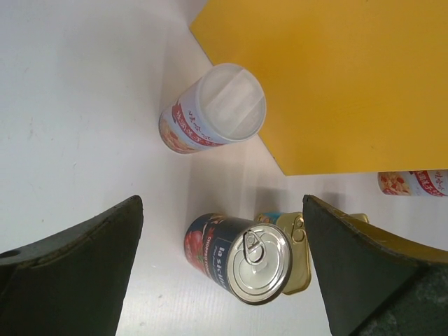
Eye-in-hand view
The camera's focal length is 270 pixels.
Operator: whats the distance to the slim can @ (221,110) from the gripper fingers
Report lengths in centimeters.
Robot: 9.7 cm
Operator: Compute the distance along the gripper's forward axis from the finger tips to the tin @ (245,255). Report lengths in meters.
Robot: 0.015 m
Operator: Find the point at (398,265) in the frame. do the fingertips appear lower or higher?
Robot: Higher
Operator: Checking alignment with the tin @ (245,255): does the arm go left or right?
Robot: Right
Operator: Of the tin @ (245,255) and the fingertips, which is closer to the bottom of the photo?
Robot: The tin @ (245,255)
